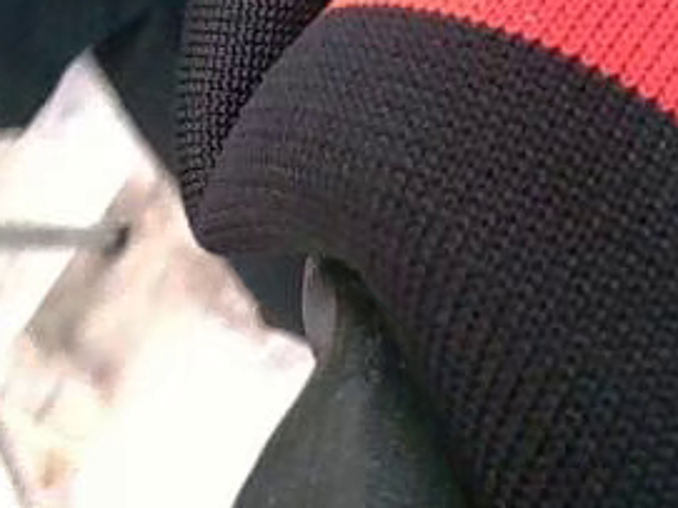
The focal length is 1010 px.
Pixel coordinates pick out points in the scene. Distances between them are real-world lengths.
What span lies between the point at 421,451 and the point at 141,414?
3.155 ft

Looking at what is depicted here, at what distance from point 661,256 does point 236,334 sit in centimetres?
96.2

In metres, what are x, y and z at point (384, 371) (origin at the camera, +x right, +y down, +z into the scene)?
(0.003, 0.007, 0.063)

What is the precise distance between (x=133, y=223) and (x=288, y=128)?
1105 mm

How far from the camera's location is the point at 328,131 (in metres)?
0.066

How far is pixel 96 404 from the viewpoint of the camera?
3.330 ft

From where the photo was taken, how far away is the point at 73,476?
97.2cm

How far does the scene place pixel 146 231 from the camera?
114.0 centimetres

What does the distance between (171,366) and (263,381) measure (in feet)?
0.345

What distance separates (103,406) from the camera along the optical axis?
3.314 feet

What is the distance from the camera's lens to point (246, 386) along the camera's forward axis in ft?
3.168

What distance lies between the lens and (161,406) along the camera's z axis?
986 mm

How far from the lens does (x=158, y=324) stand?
1051 mm

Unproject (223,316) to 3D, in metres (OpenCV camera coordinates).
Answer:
(-0.113, 0.062, 1.029)

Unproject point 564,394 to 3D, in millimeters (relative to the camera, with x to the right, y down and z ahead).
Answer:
(13, 8, 55)

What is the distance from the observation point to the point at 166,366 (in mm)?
1013
